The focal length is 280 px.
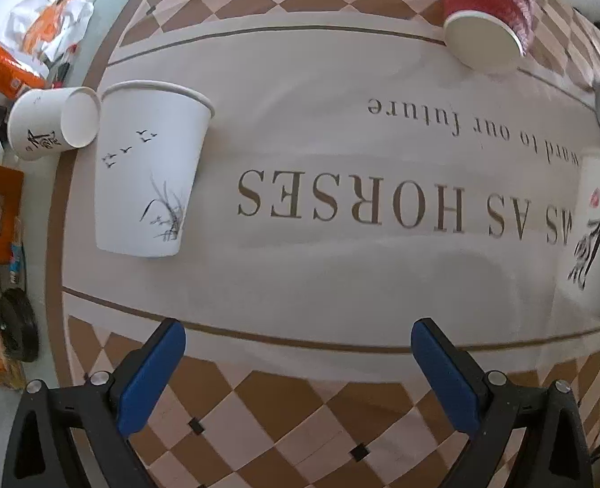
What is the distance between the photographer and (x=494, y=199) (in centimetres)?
14.9

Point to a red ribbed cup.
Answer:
[489,8]

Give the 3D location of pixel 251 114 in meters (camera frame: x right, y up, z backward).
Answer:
(-0.032, 0.087, -0.168)

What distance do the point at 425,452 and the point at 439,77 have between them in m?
0.28

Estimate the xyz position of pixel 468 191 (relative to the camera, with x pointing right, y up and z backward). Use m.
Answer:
(0.109, 0.033, -0.152)

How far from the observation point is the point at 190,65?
0.578 feet

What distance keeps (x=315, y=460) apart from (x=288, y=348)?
0.316ft

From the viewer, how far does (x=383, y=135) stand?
0.521ft

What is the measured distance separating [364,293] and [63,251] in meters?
0.26

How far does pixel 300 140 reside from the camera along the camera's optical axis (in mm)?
164

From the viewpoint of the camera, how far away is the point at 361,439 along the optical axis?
152 mm

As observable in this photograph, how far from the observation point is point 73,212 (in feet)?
0.60

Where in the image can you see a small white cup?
(51, 121)

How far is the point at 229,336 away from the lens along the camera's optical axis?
0.537 ft

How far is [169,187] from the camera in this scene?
0.13m

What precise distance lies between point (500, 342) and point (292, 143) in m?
0.20

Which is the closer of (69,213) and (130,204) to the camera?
(130,204)

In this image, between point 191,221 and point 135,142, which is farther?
point 191,221

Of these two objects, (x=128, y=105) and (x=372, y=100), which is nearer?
(x=128, y=105)
